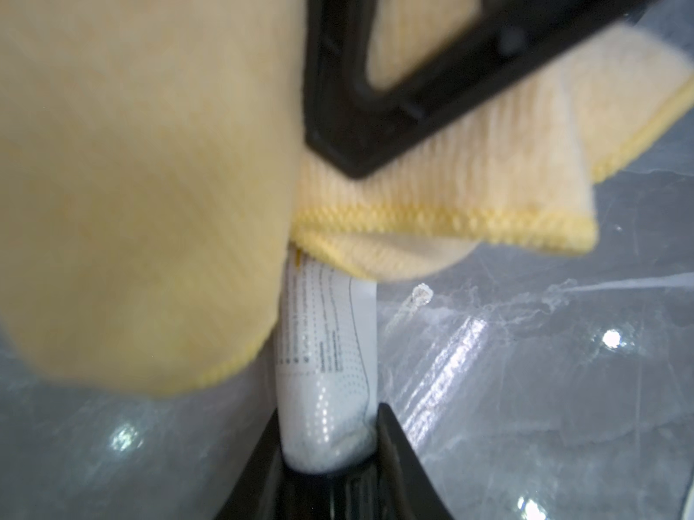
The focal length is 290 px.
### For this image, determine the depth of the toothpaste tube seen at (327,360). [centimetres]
8.5

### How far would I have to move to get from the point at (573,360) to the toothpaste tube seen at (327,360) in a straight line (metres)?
0.105

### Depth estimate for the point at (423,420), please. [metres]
0.107

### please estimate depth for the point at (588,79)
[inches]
2.0

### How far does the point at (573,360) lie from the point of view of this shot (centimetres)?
12.3

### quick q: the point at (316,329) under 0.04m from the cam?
no

